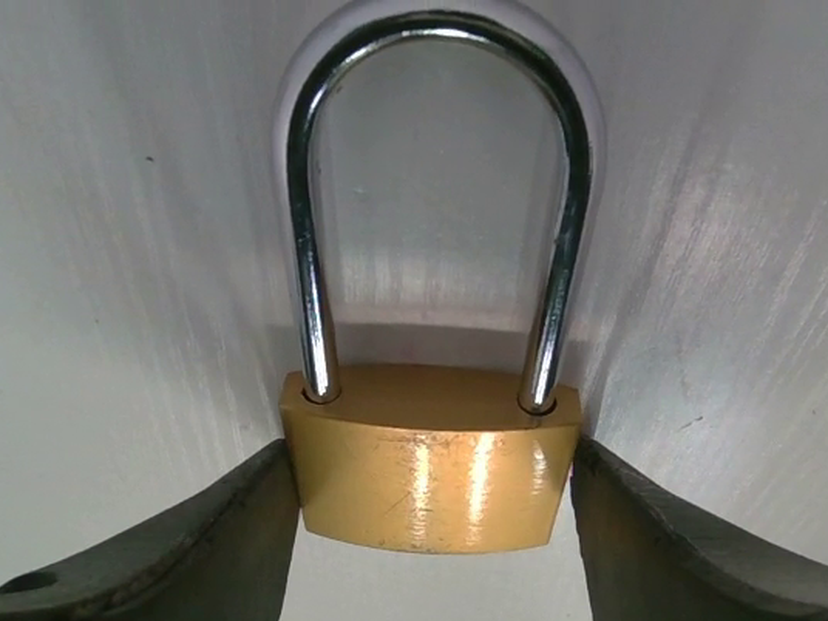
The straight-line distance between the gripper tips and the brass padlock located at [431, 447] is 23 millimeters.
